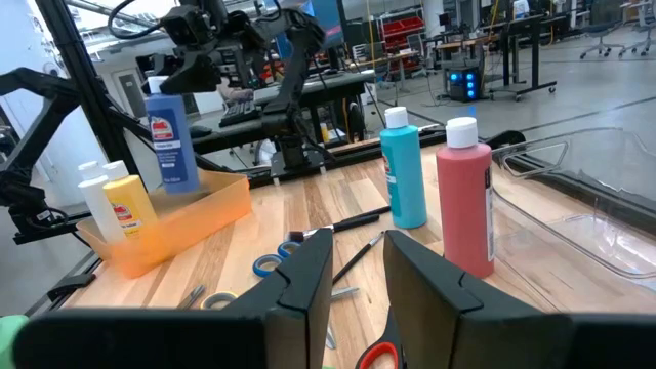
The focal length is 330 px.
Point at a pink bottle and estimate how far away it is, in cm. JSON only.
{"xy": [465, 155], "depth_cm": 29.8}
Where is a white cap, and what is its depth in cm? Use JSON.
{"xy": [461, 126], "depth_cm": 29.8}
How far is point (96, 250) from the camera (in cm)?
55.4
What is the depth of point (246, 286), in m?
0.416
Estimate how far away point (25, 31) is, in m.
3.200
